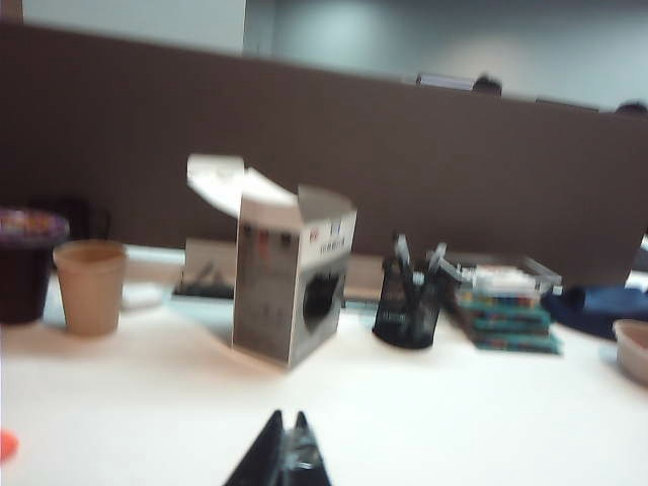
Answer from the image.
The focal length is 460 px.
1. How far is point (37, 155) from me, looking through this camera?
26.9 in
2. Is point (594, 303) farther from the camera than point (332, 49), or is it the other way around?
point (332, 49)
3. Depth to point (458, 383), please.
20.7 in
4. Give me the range from the camera to point (310, 307).
20.0 in
